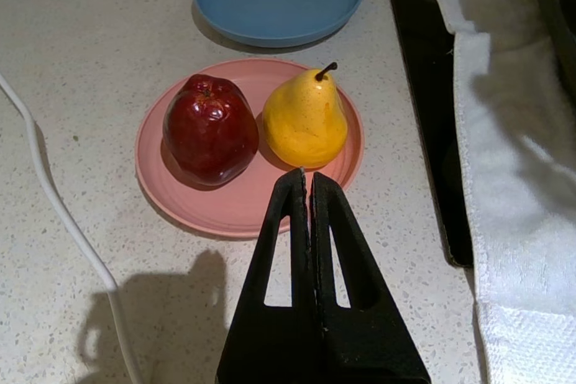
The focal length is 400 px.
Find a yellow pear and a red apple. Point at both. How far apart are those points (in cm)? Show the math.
Yellow pear: at (306, 120), depth ~ 29.5 cm
Red apple: at (209, 130), depth ~ 28.1 cm
Difference across the image ~ 7.0 cm
Depth difference = 29.5 - 28.1 = 1.4 cm
Straight-line distance = sqrt(difference across the image**2 + depth difference**2) = sqrt(7.0**2 + 1.4**2) = 7.1 cm
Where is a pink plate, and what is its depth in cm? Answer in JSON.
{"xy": [237, 204], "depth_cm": 32.8}
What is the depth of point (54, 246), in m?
0.322
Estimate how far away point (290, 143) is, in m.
0.311
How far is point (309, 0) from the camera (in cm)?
48.3
